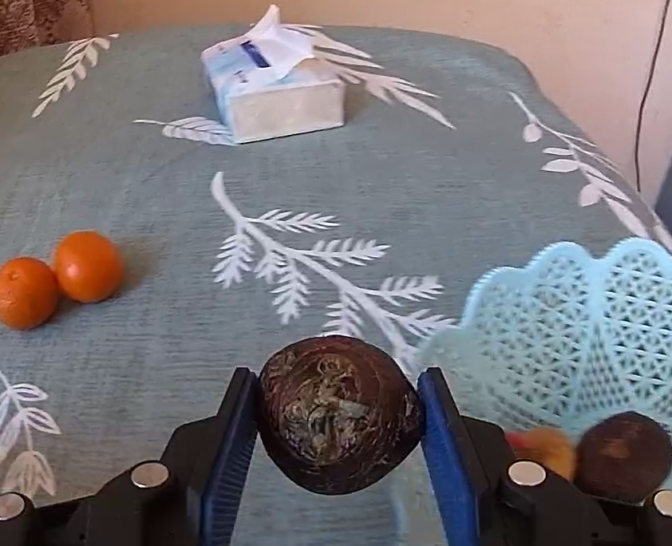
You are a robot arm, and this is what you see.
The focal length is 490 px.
Prompt: Quick one: depth of pixel (417,168)? Roughly is fine. Spell it out.
Response: Thirty-four centimetres.

Prompt: Quick one: depth of pixel (179,218)? Roughly is fine. Spell it out.
Response: Thirty centimetres.

Prompt: Quick one: depth of pixel (522,313)? Roughly is fine. Spell it out.
Response: Twenty centimetres.

Prompt: Quick one: depth of pixel (1,456)? Roughly is fine. Spell it out.
Response: Seventeen centimetres.

Prompt: Quick one: depth of pixel (55,284)? Roughly is fine. Spell it out.
Response: Twenty-three centimetres.

Prompt: Quick one: depth of pixel (127,10)? Roughly is fine. Spell it out.
Response: Ninety-nine centimetres.

Prompt: From the camera, how far is pixel (480,405)? Roughly is fine. Spell it out.
Response: Eighteen centimetres.

